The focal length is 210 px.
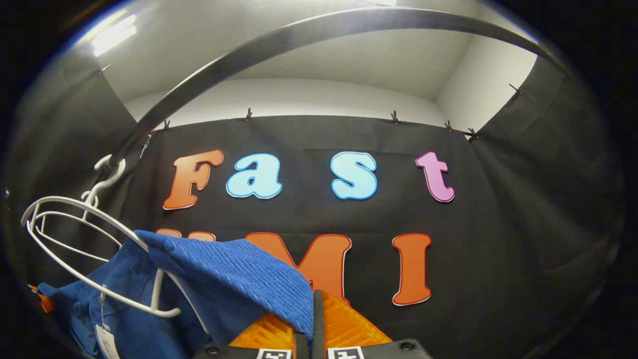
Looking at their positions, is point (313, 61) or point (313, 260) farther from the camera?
point (313, 61)

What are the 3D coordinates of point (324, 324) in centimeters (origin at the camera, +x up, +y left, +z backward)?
(-8.4, -0.5, -8.1)

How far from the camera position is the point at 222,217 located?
717 millimetres

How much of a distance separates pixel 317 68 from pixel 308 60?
0.437 feet

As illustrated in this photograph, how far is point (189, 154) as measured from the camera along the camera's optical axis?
91.1 cm

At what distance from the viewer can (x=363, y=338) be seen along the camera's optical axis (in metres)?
0.07

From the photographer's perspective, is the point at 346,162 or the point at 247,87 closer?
the point at 346,162

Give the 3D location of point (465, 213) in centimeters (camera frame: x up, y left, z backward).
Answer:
(-13.8, -62.3, -69.3)

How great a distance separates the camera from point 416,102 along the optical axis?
69.81 inches

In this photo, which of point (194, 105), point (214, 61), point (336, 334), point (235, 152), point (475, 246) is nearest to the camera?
point (336, 334)

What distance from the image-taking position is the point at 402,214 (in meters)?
0.70

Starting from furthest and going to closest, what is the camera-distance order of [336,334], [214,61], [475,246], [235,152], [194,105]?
[194,105]
[235,152]
[475,246]
[214,61]
[336,334]

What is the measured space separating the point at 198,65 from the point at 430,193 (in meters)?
2.17

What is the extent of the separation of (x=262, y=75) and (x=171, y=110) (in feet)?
6.55

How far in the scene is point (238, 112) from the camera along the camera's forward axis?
55.98 inches

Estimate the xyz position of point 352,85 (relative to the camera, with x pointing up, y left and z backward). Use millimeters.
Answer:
(1038, -336, -1774)

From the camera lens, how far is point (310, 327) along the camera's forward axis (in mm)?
78

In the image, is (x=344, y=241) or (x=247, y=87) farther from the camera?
(x=247, y=87)

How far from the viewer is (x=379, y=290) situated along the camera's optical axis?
0.56 m

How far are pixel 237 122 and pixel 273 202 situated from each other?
23.66 inches

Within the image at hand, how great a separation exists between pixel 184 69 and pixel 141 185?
4.783ft

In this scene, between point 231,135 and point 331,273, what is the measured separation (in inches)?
33.68

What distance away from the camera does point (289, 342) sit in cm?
6.4
